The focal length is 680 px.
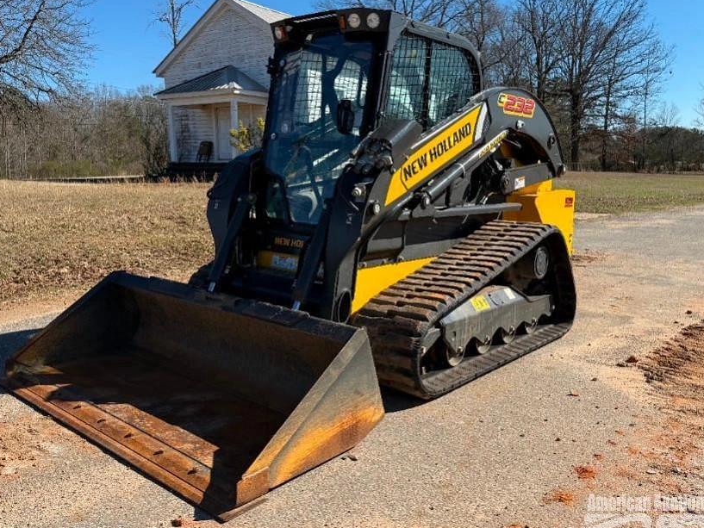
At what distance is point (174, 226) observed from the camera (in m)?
11.1

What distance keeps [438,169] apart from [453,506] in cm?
262

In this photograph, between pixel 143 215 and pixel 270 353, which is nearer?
pixel 270 353

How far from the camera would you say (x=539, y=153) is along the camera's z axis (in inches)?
272

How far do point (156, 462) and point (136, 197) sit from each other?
1058 centimetres

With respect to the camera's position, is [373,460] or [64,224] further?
[64,224]

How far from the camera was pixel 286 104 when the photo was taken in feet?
17.9

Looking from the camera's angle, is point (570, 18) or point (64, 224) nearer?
point (64, 224)

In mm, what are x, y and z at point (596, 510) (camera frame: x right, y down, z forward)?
(1166, 1173, 3321)

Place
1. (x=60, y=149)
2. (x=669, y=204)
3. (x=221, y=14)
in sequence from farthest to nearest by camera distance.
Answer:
(x=60, y=149) > (x=221, y=14) > (x=669, y=204)

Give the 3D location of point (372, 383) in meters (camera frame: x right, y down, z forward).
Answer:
(0.11, 0.66, 3.82)

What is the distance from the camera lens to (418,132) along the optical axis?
489 cm

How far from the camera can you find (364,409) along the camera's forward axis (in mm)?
3798

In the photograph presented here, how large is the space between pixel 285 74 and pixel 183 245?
5.21 metres

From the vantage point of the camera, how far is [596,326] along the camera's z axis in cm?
676

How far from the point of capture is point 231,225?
5.16m

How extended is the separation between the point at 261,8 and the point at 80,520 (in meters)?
24.1

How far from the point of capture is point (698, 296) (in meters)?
8.07

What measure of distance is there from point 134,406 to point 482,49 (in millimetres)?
40373

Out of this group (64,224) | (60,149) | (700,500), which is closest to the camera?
(700,500)

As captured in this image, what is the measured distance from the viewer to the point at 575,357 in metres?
5.77

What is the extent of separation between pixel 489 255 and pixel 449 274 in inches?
19.5

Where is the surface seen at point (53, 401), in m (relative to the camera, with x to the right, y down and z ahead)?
(-1.92, 0.88, 4.38)
